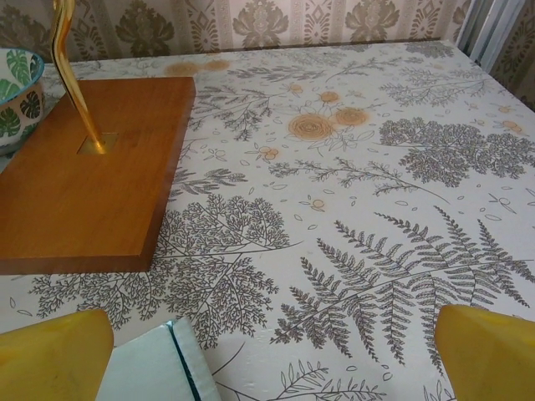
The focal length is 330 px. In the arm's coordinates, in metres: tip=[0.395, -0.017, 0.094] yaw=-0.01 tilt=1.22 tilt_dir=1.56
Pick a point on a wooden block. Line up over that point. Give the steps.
Wooden block: at (80, 213)
Where the gripper would land: (277, 398)
Error right in the picture ≈ -0.122 m
Error up in the picture ≈ 0.101 m
Picture right, in the arm's axes = (cos(yaw), sin(yaw)) = (cos(-0.01), sin(-0.01)) = (1.000, -0.010)
Picture up, in the arm's axes = (-sin(yaw), cos(yaw)) = (0.010, 1.000)
Move = error right * picture right + error up * picture up = -0.122 * (1.000, -0.010) + 0.101 * (0.010, 1.000) = (-0.121, 0.102) m
New position = tip + move = (0.395, -0.017) + (-0.121, 0.102) = (0.274, 0.085) m
Length of the move = sqrt((-0.121)^2 + 0.102^2) = 0.158 m
Already lined up (within 0.02 m)? 0.158 >= 0.02, so no
